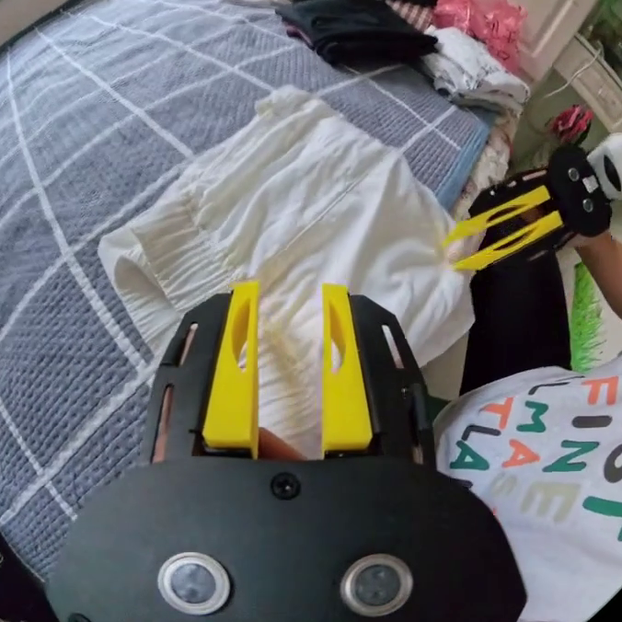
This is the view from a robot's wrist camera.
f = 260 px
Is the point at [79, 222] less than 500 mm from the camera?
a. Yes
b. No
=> a
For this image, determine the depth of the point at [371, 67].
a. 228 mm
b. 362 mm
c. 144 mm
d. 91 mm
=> b
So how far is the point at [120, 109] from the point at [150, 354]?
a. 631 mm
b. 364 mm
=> b
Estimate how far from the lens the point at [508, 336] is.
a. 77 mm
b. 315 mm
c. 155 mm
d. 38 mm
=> b
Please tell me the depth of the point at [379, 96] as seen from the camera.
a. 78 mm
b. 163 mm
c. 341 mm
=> c
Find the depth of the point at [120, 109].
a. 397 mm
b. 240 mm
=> b
